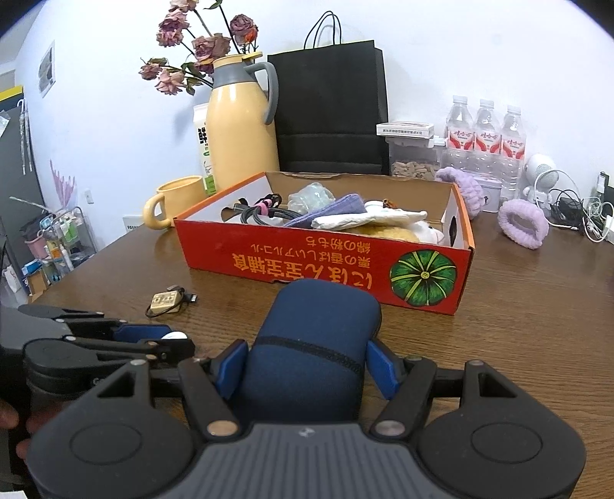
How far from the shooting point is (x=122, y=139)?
938 mm

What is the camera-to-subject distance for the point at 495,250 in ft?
1.124

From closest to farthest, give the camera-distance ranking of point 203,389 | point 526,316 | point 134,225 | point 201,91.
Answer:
point 203,389, point 526,316, point 201,91, point 134,225

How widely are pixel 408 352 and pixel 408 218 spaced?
0.129 metres

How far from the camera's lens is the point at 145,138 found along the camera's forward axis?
0.891 m

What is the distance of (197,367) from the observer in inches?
3.47

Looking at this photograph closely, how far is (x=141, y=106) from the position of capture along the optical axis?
2.672 feet

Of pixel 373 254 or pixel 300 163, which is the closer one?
pixel 373 254

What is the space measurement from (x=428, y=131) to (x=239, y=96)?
0.349m

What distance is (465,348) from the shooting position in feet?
0.689

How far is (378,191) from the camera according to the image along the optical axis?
432mm

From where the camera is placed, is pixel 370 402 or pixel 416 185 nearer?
pixel 370 402

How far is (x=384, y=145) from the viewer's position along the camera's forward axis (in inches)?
20.34

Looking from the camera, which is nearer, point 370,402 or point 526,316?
point 370,402

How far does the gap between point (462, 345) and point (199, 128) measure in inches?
26.43

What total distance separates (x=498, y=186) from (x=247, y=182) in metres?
0.464

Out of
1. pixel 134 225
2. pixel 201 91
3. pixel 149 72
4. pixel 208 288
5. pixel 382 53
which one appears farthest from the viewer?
pixel 134 225

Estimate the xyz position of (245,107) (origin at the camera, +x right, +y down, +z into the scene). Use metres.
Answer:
(-0.115, -0.313, 0.451)

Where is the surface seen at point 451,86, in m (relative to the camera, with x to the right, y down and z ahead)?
(0.316, -0.420, 0.467)

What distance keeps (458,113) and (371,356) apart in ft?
1.978

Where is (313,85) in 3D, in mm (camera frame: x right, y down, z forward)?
(12, -404, 506)

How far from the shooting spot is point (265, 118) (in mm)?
465

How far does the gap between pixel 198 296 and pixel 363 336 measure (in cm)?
22.8
